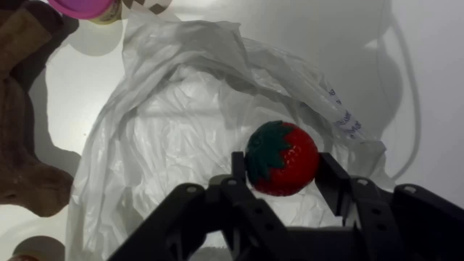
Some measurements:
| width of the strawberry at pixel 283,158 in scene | 43 mm |
